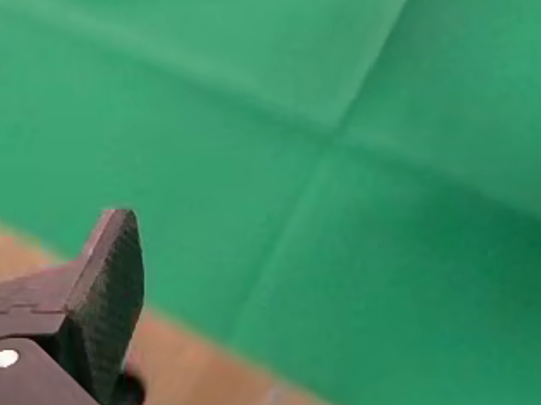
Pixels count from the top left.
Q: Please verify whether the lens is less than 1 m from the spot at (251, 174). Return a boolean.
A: true
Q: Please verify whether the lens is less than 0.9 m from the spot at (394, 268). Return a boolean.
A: true
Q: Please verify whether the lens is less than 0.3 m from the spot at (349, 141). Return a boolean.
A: false
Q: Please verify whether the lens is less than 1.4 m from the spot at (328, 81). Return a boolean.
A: true
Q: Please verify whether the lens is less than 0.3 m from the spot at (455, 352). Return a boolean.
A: false
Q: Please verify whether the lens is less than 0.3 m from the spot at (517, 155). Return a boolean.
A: false
